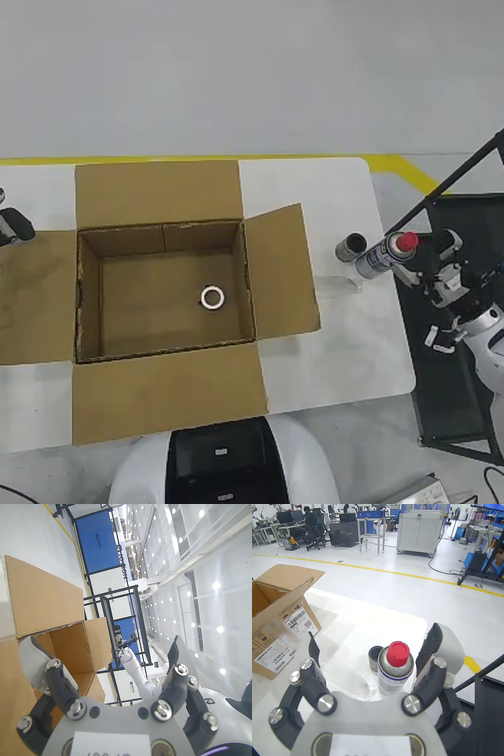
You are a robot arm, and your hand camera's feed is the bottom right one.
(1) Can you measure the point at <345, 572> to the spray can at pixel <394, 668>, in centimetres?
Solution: ~256.4 centimetres
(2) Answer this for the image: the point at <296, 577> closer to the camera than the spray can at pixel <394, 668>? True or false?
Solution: False.
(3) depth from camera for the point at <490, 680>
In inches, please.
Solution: It's about 20.2 inches away.
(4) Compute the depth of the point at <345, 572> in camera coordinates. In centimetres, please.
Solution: Close to 228.6 centimetres.
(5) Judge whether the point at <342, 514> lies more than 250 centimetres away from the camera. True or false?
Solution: True.
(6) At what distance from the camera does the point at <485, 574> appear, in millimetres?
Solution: Around 1800 millimetres.
